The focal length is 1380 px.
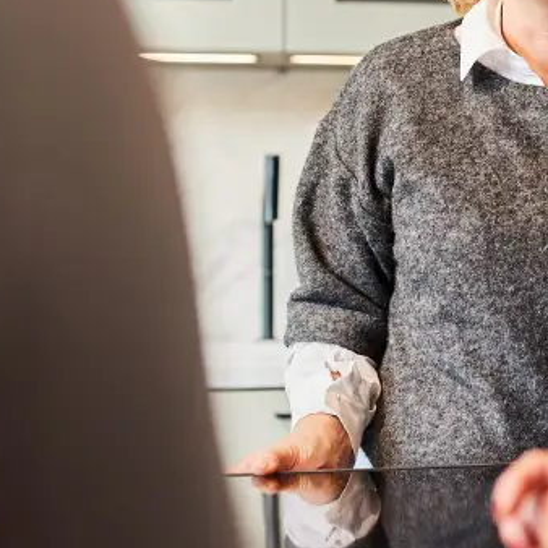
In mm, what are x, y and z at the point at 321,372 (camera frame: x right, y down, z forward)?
(51, 102, 1462)

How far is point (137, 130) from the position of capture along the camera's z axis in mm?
344

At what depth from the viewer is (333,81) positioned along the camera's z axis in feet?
9.85

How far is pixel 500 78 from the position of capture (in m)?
1.52

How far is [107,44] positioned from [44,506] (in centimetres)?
12

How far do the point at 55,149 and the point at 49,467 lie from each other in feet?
0.26

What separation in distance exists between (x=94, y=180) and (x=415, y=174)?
1.15 meters

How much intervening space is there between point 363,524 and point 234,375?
5.99 feet

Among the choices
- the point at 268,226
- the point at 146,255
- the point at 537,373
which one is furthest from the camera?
the point at 268,226

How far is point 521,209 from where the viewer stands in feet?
4.69

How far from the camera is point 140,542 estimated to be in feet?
1.21

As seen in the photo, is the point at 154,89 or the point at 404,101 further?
the point at 404,101

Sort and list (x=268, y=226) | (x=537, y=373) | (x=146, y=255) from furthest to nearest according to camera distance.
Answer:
(x=268, y=226) > (x=537, y=373) > (x=146, y=255)

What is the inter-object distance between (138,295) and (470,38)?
1.23 m

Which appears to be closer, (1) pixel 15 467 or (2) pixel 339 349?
(1) pixel 15 467

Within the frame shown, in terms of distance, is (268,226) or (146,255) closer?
(146,255)

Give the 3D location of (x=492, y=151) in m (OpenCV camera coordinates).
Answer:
(0.23, -0.13, 1.47)

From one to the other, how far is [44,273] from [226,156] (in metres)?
2.71

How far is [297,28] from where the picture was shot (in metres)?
2.57

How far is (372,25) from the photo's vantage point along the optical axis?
8.50 feet

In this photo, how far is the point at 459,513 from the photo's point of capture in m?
0.86

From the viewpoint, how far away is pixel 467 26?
5.03ft

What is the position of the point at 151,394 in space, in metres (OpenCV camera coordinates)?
(-0.03, 0.03, 0.36)
